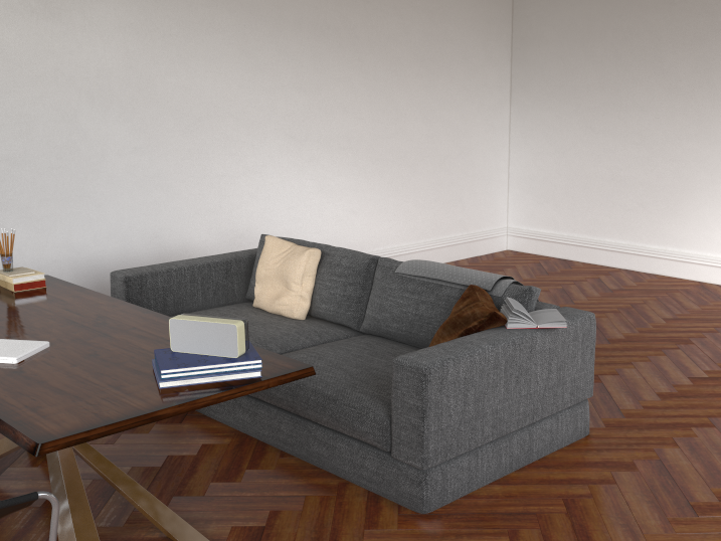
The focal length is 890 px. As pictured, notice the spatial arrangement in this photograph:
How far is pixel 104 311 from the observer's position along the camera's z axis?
407 centimetres

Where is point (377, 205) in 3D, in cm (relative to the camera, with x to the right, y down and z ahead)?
(16, -59, 812)

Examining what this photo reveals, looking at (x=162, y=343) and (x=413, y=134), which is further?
(x=413, y=134)

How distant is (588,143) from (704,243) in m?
1.51

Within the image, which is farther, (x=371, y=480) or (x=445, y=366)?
(x=371, y=480)

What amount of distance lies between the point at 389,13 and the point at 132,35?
248cm

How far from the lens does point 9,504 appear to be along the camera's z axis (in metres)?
2.63

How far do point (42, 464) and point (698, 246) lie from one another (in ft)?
19.2

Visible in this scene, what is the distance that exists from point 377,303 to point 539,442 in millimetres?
1270

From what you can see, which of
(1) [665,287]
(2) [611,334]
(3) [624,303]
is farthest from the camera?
(1) [665,287]

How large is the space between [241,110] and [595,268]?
368cm

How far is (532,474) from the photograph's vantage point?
158 inches

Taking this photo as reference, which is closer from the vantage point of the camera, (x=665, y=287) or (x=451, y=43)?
(x=665, y=287)

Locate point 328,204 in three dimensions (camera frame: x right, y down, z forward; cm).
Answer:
(-27, -56, 772)

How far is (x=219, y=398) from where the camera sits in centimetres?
298

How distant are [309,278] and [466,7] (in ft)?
14.1

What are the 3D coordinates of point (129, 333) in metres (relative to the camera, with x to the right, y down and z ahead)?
(-0.94, 0.26, 3.71)

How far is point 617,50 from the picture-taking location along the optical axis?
26.8 ft

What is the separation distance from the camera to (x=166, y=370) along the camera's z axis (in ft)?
10.0

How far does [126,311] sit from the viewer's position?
4063 millimetres

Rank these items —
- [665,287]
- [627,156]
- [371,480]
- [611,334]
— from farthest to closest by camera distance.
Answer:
[627,156], [665,287], [611,334], [371,480]

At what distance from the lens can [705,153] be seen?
766 centimetres

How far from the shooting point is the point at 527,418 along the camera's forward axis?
160 inches
